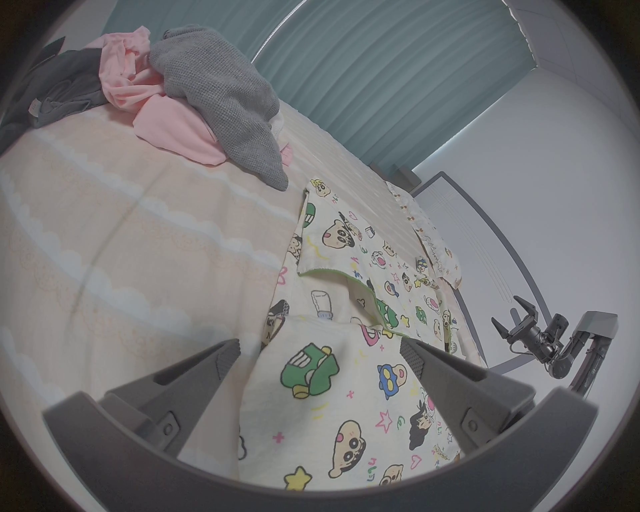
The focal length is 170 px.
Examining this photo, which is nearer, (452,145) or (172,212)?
(172,212)

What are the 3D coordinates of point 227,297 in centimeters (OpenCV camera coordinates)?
(-6.5, 3.0, 11.3)

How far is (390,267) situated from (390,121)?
57.28 inches

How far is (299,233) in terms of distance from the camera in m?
0.20

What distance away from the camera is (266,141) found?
0.21 meters

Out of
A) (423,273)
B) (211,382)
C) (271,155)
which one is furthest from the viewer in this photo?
(423,273)

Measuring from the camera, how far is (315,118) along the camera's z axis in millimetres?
1102

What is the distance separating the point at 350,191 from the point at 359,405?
0.45 meters

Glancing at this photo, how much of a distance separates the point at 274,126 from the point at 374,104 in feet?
4.31

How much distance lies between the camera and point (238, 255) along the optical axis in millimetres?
137

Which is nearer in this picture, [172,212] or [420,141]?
[172,212]

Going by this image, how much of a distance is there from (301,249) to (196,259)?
0.10m

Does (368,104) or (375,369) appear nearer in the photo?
(375,369)

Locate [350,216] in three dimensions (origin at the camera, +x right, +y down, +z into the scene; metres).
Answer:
(0.060, -0.075, 0.322)

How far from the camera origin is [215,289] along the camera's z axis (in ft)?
0.36

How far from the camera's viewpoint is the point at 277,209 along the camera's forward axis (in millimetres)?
204

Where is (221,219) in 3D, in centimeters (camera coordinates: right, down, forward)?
(-9.0, -3.4, 14.4)

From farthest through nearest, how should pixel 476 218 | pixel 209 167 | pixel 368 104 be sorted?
pixel 368 104 → pixel 476 218 → pixel 209 167

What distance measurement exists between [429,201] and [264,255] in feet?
4.88

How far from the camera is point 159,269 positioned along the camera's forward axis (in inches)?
3.52

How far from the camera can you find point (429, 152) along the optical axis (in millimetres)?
1335

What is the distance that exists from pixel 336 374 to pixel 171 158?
26.6 centimetres

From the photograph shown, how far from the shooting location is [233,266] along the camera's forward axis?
0.13m
